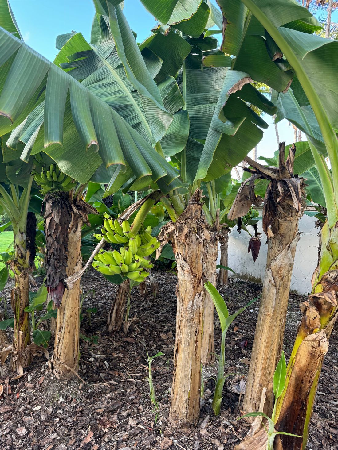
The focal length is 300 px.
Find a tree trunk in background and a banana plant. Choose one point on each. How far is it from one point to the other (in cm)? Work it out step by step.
Tree trunk in background: pixel (275, 270), depth ≈ 176.4 cm
Banana plant: pixel (225, 328), depth ≈ 185.2 cm
Offset across the image ≈ 46.8 cm
Depth offset = 185.2 - 176.4 = 8.8 cm
Distance = √(offset across the image² + depth offset²) = √(46.8² + 8.8²) = 47.6 cm
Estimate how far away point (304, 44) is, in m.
1.234
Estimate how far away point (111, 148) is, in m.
1.295
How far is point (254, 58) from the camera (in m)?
1.596
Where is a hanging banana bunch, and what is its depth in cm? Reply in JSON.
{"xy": [126, 252], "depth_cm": 163.8}
